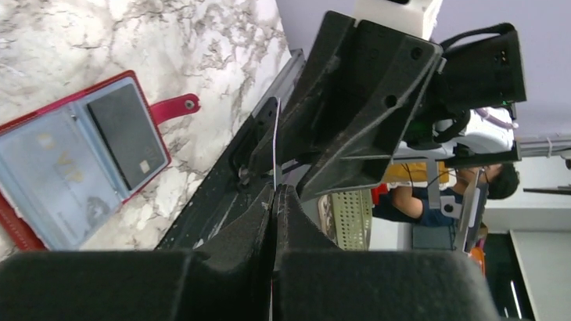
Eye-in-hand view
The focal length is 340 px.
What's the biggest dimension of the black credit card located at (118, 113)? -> 3.3 inches
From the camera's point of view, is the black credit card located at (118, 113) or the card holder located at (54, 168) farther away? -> the black credit card
